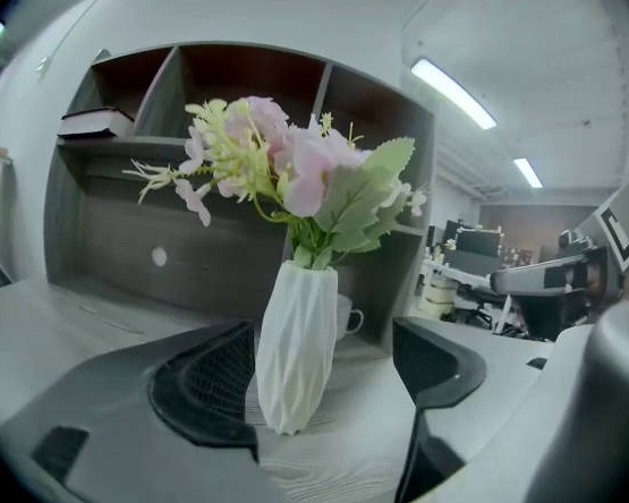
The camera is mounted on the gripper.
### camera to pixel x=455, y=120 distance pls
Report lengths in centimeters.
173.0 cm.

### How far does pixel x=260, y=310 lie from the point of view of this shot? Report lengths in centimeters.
40.1 cm.

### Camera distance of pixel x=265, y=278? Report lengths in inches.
15.4 in.

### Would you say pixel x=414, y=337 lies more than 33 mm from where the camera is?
Yes.

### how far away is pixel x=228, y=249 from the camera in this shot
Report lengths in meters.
0.364 m.

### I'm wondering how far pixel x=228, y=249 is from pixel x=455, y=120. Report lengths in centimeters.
338.9 cm.

